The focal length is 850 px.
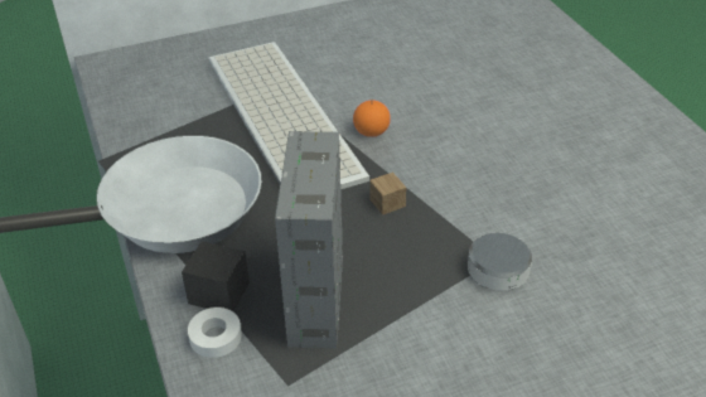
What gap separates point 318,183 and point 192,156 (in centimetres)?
43.1

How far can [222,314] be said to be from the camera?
109.4 cm

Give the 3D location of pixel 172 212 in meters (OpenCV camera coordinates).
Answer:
(-0.271, 0.021, 1.264)

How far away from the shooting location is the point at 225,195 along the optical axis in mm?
1291

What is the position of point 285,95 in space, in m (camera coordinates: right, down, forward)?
(-0.117, -0.179, 1.467)

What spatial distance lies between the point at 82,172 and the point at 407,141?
4.798ft

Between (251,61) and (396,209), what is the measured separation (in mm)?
465

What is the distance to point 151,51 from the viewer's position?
63.58 inches

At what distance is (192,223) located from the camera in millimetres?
1245

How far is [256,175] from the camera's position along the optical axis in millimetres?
1270

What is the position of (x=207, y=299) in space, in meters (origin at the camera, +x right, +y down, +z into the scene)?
(-0.192, 0.132, 1.112)

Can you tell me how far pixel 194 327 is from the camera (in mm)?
1079

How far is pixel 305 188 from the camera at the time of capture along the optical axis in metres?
0.96

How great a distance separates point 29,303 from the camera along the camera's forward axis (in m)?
2.15

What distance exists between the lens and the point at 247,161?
51.11 inches

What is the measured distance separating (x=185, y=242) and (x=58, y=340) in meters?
1.06

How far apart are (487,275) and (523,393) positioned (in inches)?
6.77
